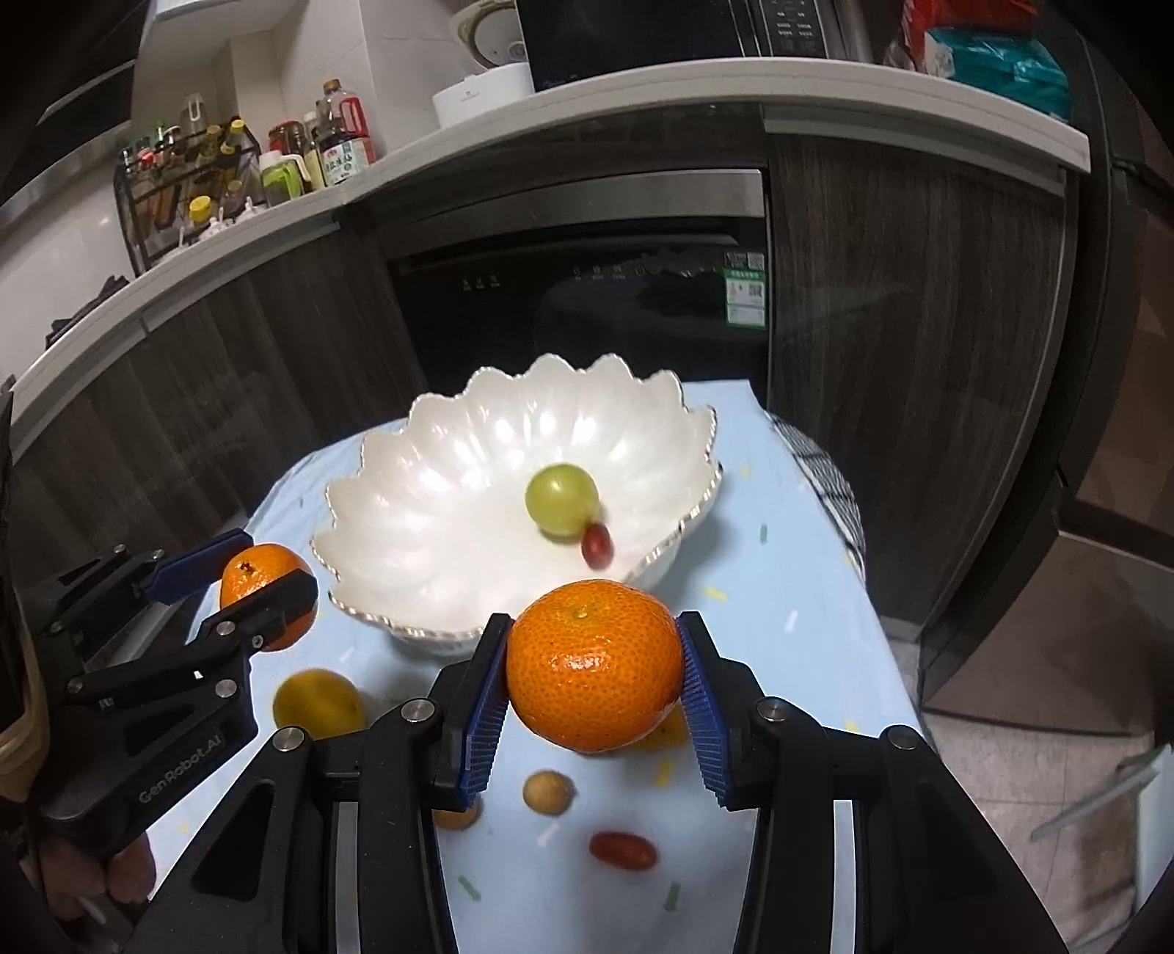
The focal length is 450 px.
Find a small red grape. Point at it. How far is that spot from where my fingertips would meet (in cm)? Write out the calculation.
Where the fingertips would meet: at (597, 630), depth ≈ 12.9 cm
Small red grape: at (596, 545), depth ≈ 28.6 cm
Forward = object depth - fingertip depth = 28.6 - 12.9 = 15.7 cm
Right of the fingertips ≈ 0.1 cm
Down from the fingertips ≈ -1.2 cm
Straight-line distance = sqrt(forward^2 + right^2 + down^2) = sqrt(15.7^2 + 0.1^2 + (-1.2)^2) = 15.7 cm
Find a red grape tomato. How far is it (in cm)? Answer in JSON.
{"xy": [624, 849], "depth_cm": 15.6}
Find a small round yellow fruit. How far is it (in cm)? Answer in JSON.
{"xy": [547, 792], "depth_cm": 17.8}
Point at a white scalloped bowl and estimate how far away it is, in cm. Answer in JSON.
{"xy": [412, 514], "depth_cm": 35.3}
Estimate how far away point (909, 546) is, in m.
0.517
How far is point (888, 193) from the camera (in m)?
0.273
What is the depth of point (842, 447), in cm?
48.4
